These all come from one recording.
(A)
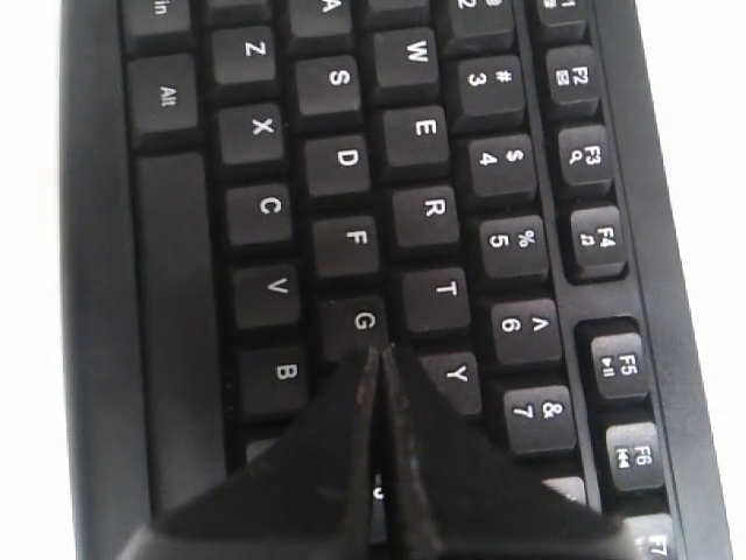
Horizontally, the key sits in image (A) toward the left.
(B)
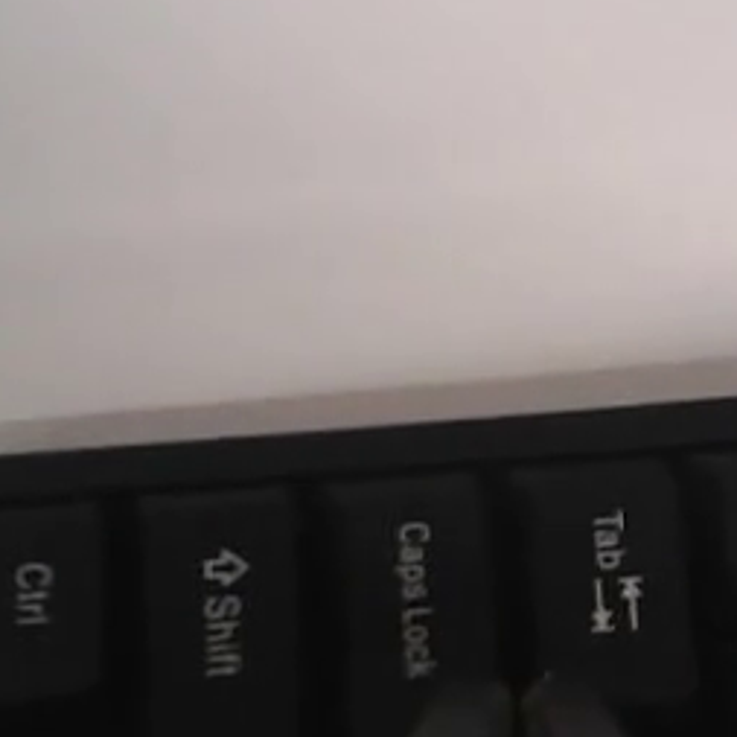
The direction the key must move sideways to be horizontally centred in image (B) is left.
